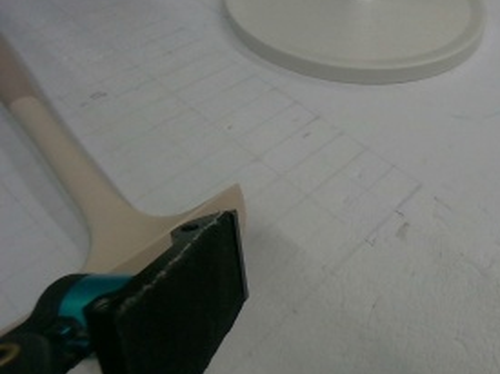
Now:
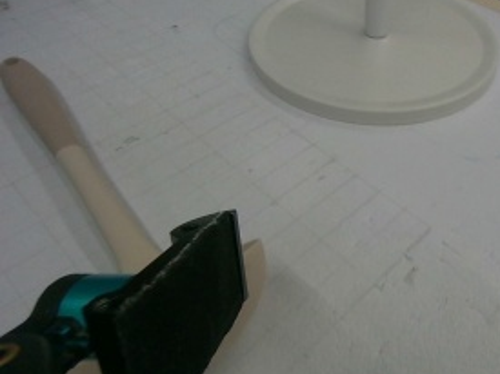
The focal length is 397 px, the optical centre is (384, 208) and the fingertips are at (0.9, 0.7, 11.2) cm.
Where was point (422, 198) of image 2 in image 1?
[412, 155]
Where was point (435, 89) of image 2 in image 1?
[423, 48]
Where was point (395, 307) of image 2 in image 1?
[387, 262]
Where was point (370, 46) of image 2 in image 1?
[353, 5]
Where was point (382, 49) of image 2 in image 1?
[367, 9]
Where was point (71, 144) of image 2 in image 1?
[26, 96]
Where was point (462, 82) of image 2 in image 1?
[450, 41]
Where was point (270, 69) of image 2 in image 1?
[249, 26]
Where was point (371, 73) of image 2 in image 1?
[356, 31]
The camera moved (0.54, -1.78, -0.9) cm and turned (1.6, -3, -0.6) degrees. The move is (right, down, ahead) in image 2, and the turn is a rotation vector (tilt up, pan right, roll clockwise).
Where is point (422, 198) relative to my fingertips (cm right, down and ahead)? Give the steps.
In image 1: (412, 155)
Lens distortion: small
Corrected for the turn = (412, 155) rotated by (-1.6, 3, 0.6) degrees = (433, 166)
Parallax in y = 166 − 198 = -32 px
Pixels from centre = 166 − 208 = -42 px
Depth = (focal length × move down − pixels from centre × move ahead) ÷ parallax = (397 × (-1.78) − (-42) × (-0.9)) ÷ (-32) = (-706.66 − 37.8) ÷ (-32) = -744.46 ÷ (-32) = 23.3 cm
Right of the camera = (x − centre x) × depth ÷ focal length = (422 − 384) × 23.3 ÷ 397 = 2.2 cm
Down from the camera = (y − centre y) × depth ÷ focal length = (198 − 208) × 23.3 ÷ 397 = -0.6 cm
From the fingertips = (right, down, depth) − fingertips = (2.2, -0.6, 23.3) − (0.9, 0.7, 11.2) = (1.3, -1.3, 12.1) cm
Is that point where the fingertips would close? no
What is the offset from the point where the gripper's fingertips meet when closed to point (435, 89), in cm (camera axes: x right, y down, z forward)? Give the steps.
In image 1: (423, 48)
Lens distortion: small
Corrected for the turn = (423, 48) rotated by (-1.6, 3, 0.6) degrees = (445, 60)
Parallax in y = 60 − 89 = -29 px
Pixels from centre = 60 − 208 = -148 px
Depth = (focal length × move down − pixels from centre × move ahead) ÷ parallax = (397 × (-1.78) − (-148) × (-0.9)) ÷ (-29) = (-706.66 − 133.2) ÷ (-29) = -839.86 ÷ (-29) = 29.0 cm
Right of the camera = (x − centre x) × depth ÷ focal length = (435 − 384) × 29.0 ÷ 397 = 3.7 cm
Down from the camera = (y − centre y) × depth ÷ focal length = (89 − 208) × 29.0 ÷ 397 = -8.7 cm
From the fingertips = (right, down, depth) − fingertips = (3.7, -8.7, 29.0) − (0.9, 0.7, 11.2) = (2.8, -9.4, 17.8) cm
Is that point where the fingertips would close? no
